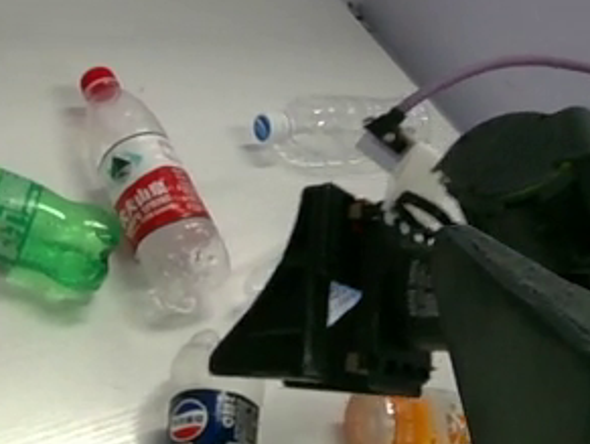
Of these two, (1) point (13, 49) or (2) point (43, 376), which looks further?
(1) point (13, 49)

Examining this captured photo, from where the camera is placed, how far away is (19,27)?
0.728 metres

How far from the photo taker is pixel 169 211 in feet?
1.881

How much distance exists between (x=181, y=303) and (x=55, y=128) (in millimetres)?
197

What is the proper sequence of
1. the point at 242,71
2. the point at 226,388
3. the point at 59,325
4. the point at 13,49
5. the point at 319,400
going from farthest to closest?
the point at 242,71, the point at 13,49, the point at 319,400, the point at 59,325, the point at 226,388

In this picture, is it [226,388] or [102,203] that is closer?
[226,388]

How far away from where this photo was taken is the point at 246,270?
65.4 centimetres

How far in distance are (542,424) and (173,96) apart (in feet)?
2.293

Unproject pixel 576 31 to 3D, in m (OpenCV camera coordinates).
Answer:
(0.321, -0.219, 0.914)

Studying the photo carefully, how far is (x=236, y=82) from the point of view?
2.734ft

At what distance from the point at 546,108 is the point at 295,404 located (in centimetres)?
54.3

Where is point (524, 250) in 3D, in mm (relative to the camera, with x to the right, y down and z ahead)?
(96, 11, 344)

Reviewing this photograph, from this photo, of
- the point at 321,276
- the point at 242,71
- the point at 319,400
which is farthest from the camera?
the point at 242,71

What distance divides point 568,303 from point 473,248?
0.090 ft

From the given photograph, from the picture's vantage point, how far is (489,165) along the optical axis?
13.71 inches

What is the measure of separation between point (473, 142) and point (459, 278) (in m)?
0.237

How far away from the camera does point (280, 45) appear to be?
0.933 metres

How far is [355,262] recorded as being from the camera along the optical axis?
425 mm

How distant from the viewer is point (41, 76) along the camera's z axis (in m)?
0.695

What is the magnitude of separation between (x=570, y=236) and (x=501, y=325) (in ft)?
0.820

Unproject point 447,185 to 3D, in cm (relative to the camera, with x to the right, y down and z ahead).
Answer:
(6.6, -1.6, 35.2)

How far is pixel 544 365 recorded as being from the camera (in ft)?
0.333

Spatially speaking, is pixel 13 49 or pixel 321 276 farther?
pixel 13 49
